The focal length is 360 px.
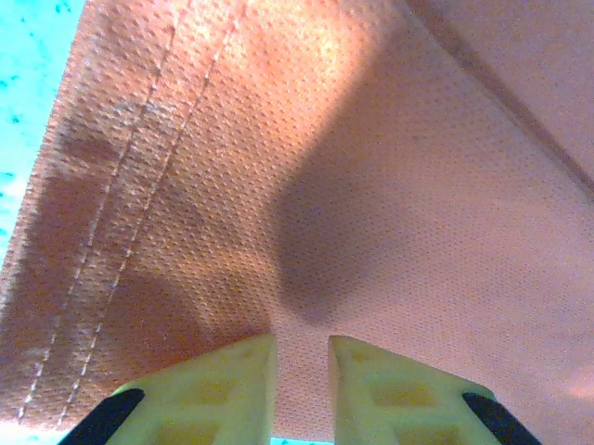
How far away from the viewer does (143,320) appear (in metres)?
0.086

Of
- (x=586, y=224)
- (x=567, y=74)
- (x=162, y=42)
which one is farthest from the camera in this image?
(x=586, y=224)

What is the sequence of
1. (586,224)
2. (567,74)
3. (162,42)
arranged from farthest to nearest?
(586,224)
(567,74)
(162,42)

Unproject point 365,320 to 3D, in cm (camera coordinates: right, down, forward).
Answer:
(2.0, 2.9, 10.7)

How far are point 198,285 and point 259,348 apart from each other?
0.80 inches

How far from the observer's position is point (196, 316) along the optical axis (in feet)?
0.292

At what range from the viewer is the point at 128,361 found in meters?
0.090

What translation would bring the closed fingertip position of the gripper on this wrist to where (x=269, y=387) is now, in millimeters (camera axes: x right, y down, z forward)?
(-7, 3, -13)

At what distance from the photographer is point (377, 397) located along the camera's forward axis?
0.071 meters

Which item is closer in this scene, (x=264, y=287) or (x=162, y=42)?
(x=162, y=42)

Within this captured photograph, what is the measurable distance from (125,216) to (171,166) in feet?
0.046

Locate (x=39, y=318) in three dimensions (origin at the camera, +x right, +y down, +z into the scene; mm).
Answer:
(-56, 21, 78)

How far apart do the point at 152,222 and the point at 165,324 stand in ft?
0.091

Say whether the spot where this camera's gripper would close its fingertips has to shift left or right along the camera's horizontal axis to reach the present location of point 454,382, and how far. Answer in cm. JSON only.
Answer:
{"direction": "right", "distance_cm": 2.8}

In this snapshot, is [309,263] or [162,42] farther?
[309,263]

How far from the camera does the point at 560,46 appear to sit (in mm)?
82

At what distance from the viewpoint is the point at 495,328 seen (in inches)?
5.04

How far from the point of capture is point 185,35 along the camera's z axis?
0.201ft

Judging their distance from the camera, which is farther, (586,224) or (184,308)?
(586,224)

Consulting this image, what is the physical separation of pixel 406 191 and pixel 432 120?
18 millimetres

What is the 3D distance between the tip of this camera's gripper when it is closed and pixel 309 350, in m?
0.015

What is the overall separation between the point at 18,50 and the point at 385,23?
0.208 ft

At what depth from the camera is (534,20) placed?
0.253 ft

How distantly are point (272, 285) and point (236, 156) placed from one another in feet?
0.114

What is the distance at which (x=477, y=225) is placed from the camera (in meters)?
0.102

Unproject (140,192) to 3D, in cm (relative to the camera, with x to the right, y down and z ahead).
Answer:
(-3.1, -0.6, 7.2)

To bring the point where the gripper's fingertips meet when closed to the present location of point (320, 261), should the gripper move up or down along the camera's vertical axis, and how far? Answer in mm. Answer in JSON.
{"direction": "up", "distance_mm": 24}
